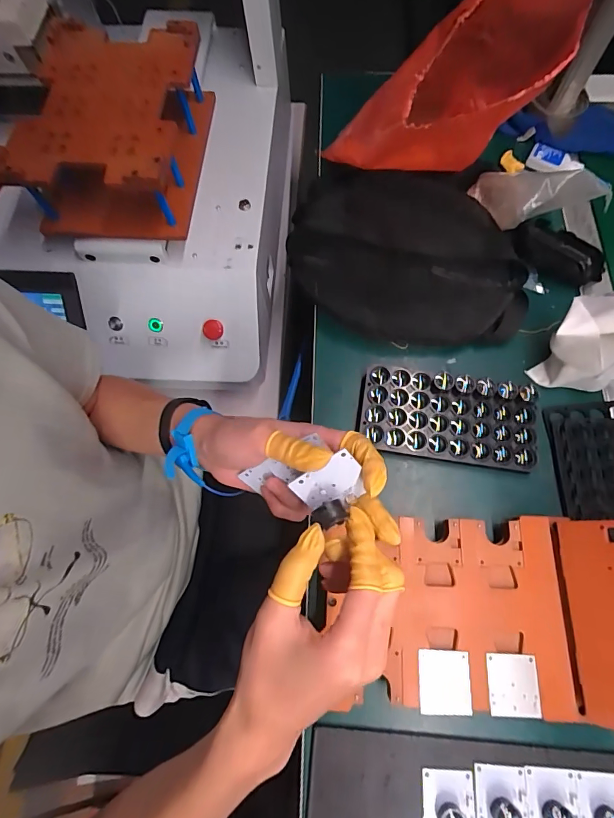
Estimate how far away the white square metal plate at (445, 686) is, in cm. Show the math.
Edge pixels: (446, 650), (446, 716)
Actual size ≈ 5.9 cm
Size in the image = 716 − 650 = 66 px
Focal length ≈ 410 px
Distance from the camera = focal length × actual size / size in the image = 410 × 5.9 / 66 = 36.7 cm
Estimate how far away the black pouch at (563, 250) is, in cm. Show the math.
Edge pixels: (511, 234), (603, 274)
Actual size ≈ 13.1 cm
Size in the image = √((603 − 511)² + (274 − 234)²) = 100 px
Distance from the camera = focal length × actual size / size in the image = 410 × 13.1 / 100 = 53.7 cm
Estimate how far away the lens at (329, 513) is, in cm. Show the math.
Edge pixels: (310, 523), (347, 507)
Actual size ≈ 2.5 cm
Size in the image = √((347 − 310)² + (523 − 507)²) = 40 px
Distance from the camera = focal length × actual size / size in the image = 410 × 2.5 / 40 = 25.6 cm
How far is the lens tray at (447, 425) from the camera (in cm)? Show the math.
Edge pixels: (359, 404), (535, 430)
Actual size ≈ 20.1 cm
Size in the image = √((535 − 359)² + (430 − 404)²) = 178 px
Distance from the camera = focal length × actual size / size in the image = 410 × 20.1 / 178 = 46.3 cm
